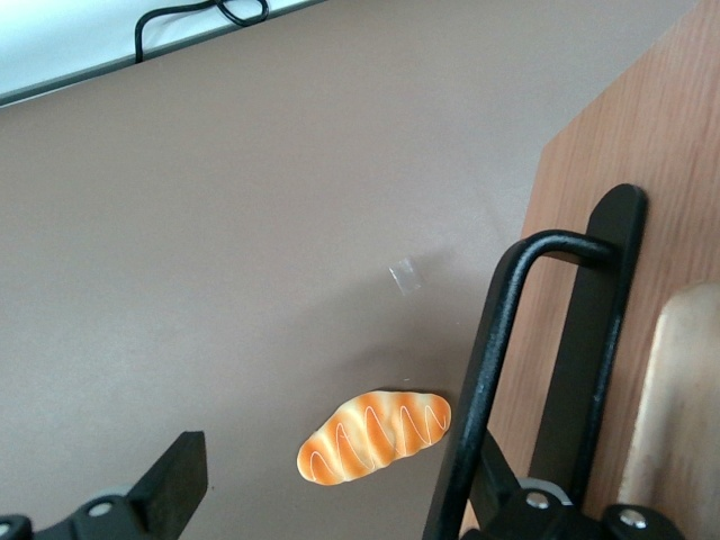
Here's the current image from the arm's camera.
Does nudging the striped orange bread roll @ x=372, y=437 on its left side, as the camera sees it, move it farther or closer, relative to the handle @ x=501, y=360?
closer
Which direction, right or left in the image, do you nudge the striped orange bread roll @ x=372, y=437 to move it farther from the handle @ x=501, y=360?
left
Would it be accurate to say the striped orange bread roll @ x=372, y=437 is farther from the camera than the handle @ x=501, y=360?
yes
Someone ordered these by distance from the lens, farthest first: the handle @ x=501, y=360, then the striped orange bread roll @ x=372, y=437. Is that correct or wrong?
wrong
